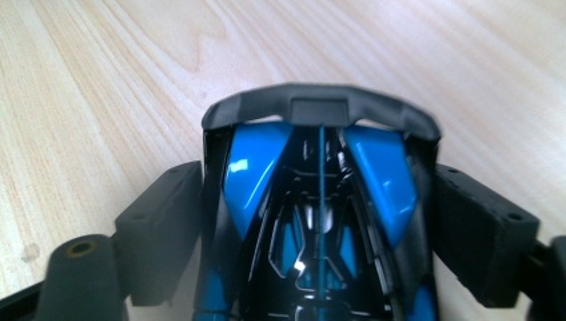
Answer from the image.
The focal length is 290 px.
What's the z-distance of the point at (426, 248) from the camera in cm? Leave out the unit. 7.1
Looking at this photo, what's the depth of the point at (498, 179) in cm? Leave out the unit. 11.1
quick q: the point at (258, 249) under 4.1 centimeters from the cam? No.
I'd like the distance from the camera to the point at (24, 88). I need it in cm. Leave out the unit. 13.1
How far is the point at (258, 249) away from the point at (54, 26) in cm? Leave out the unit. 16.2
In this image, is the point at (54, 26) over 8 centimeters away from the camera? Yes.
I'm trying to figure out if the point at (290, 244) or the point at (509, 90) is closer to the camera. Which? point at (290, 244)
